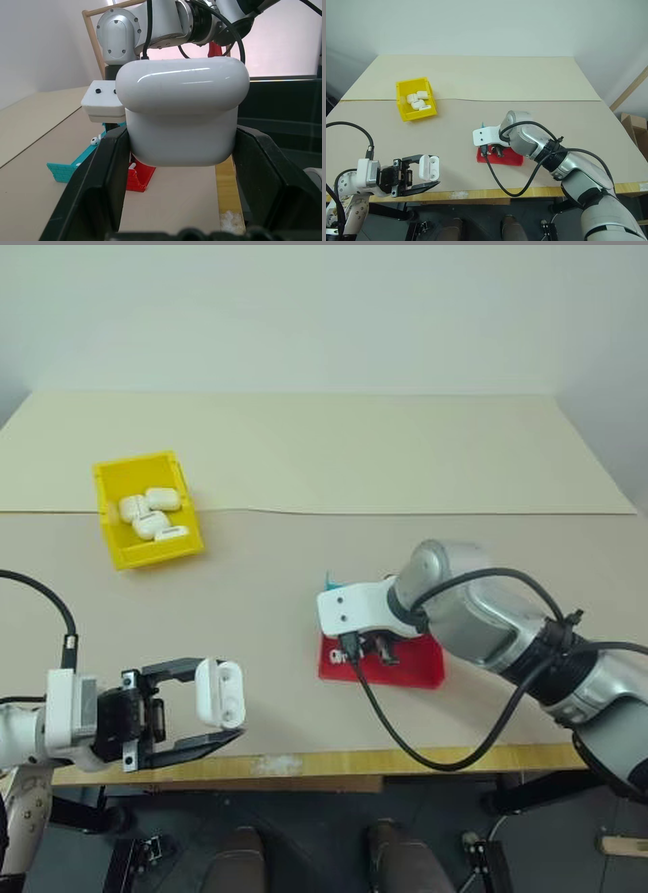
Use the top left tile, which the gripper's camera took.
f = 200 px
the case at <181, 116> z distance from camera	0.08 metres
the point at <225, 206> vs the point at <244, 186> depth delta	0.12 metres
distance the point at <128, 54> to the point at <63, 180>	0.20 metres
viewer distance to the point at <286, 162>	0.06 metres
depth of the point at <63, 180>	0.28 metres
